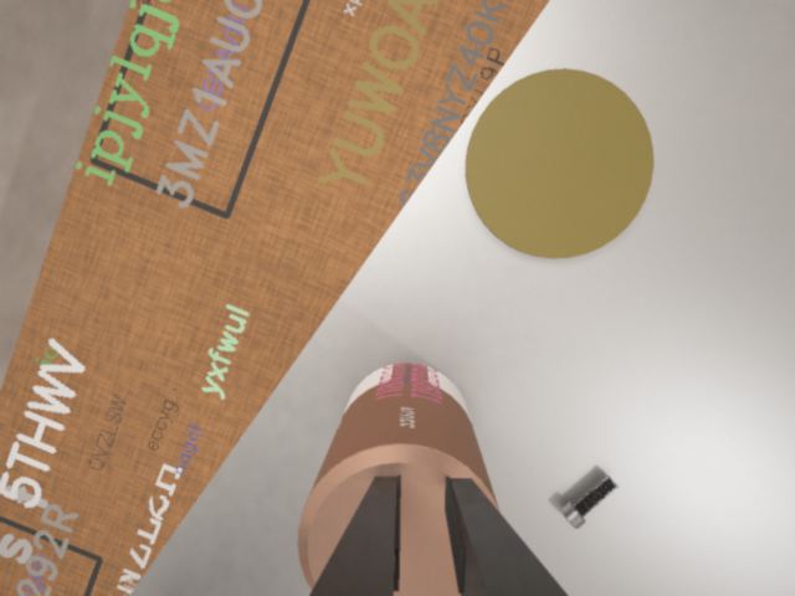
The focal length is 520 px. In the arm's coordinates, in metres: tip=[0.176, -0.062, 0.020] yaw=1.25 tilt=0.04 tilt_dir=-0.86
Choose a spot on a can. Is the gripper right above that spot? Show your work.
Can: at (409, 443)
Where the gripper would land: (422, 480)
Error right in the image ≈ -0.004 m
Error up in the image ≈ 0.009 m
Image right, in the arm's axes = (cos(yaw), sin(yaw)) = (cos(1.25), sin(1.25)) = (0.315, 0.949)
Image up, in the arm's axes = (-sin(yaw), cos(yaw)) = (-0.949, 0.315)
Move = error right * image right + error up * image up = -0.004 * (0.315, 0.949) + 0.009 * (-0.949, 0.315) = (-0.010, -0.001) m
New position = tip + move = (0.176, -0.062) + (-0.010, -0.001) = (0.166, -0.063) m
Distance to move = sqrt((-0.010)^2 + (-0.001)^2) = 0.010 m
Lined up (within 0.02 m)? 0.010 < 0.02, so yes
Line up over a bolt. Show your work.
Bolt: at (588, 503)
Where the gripper would land: (422, 480)
Error right in the image ≈ 0.090 m
Error up in the image ≈ -0.063 m
Image right, in the arm's axes = (cos(yaw), sin(yaw)) = (cos(1.25), sin(1.25)) = (0.315, 0.949)
Image up, in the arm's axes = (-sin(yaw), cos(yaw)) = (-0.949, 0.315)
Move = error right * image right + error up * image up = 0.090 * (0.315, 0.949) + (-0.063) * (-0.949, 0.315) = (0.088, 0.066) m
New position = tip + move = (0.176, -0.062) + (0.088, 0.066) = (0.264, 0.004) m
Distance to move = sqrt(0.088^2 + 0.066^2) = 0.110 m
Lined up before the move (within 0.02 m)? 0.110 >= 0.02, so no
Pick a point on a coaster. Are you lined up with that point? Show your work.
Coaster: at (559, 163)
Where the gripper would land: (422, 480)
Error right in the image ≈ 0.068 m
Error up in the image ≈ 0.113 m
Image right, in the arm's axes = (cos(yaw), sin(yaw)) = (cos(1.25), sin(1.25)) = (0.315, 0.949)
Image up, in the arm's axes = (-sin(yaw), cos(yaw)) = (-0.949, 0.315)
Move = error right * image right + error up * image up = 0.068 * (0.315, 0.949) + 0.113 * (-0.949, 0.315) = (-0.086, 0.100) m
New position = tip + move = (0.176, -0.062) + (-0.086, 0.100) = (0.090, 0.038) m
Distance to move = sqrt((-0.086)^2 + 0.100^2) = 0.132 m
Lined up (within 0.02 m)? 0.132 >= 0.02, so no
